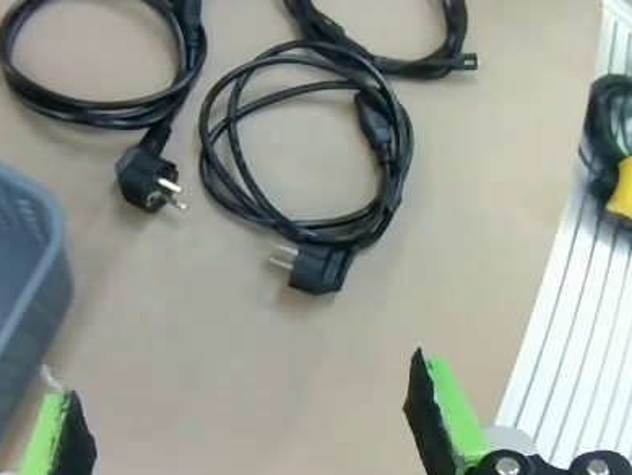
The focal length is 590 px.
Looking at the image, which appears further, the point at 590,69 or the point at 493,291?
the point at 590,69

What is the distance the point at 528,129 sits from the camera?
497 millimetres

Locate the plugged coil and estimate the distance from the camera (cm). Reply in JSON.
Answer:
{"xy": [385, 137], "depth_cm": 43.9}

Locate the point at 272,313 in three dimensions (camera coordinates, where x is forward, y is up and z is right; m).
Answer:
(0.395, -0.051, -0.029)

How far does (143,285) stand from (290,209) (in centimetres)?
11.6

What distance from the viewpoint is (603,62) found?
762 mm

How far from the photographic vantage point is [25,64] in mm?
396

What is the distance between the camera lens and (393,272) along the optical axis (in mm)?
426

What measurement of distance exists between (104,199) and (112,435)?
15.9 cm

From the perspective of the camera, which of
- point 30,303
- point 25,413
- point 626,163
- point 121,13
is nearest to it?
point 30,303

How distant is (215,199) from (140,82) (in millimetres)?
108

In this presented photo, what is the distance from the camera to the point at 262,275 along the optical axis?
1.312 ft

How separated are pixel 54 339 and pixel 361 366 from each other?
8.19 inches

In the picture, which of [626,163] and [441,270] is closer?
[441,270]

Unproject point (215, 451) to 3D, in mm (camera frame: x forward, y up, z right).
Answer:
(361, -139, -63)

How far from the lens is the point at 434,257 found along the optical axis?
43.8 centimetres

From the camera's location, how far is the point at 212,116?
423 mm

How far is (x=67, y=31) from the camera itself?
41.1 centimetres
